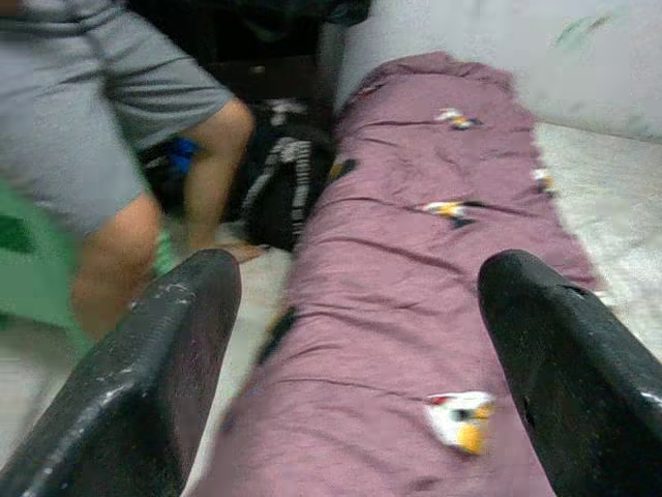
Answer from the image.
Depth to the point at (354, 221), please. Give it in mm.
743 mm
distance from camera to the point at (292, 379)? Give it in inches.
18.8 in
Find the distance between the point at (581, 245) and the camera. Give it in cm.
74.1 cm
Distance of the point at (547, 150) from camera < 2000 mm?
Yes
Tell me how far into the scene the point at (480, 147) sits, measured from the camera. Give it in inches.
40.5 in
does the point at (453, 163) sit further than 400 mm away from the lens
Yes
